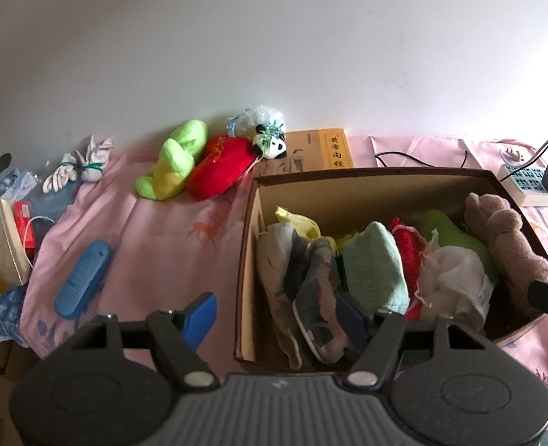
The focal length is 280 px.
[request] At what distance from the camera does the spot at pixel (266, 171) appear? A rough figure will do.
[reply] 501 mm
[request] distance camera the spot at pixel (282, 380)
A rough figure will do.
[reply] 59 mm
[request] Camera-to-spot at pixel (412, 376) range? A rough figure will do.
[reply] 55 mm
[request] Say the depth of the spot at pixel (199, 93). A rough figure will do.
[reply] 525 mm
[request] What's the distance to the spot at pixel (456, 359) from the camera position? A rough figure will do.
[reply] 57 mm
[request] distance from camera to the spot at pixel (276, 197)? A rough figure will do.
[reply] 336 mm
[request] Please tell me the depth of the spot at pixel (374, 158) as seen from the camera. A rough figure will do.
[reply] 512 mm
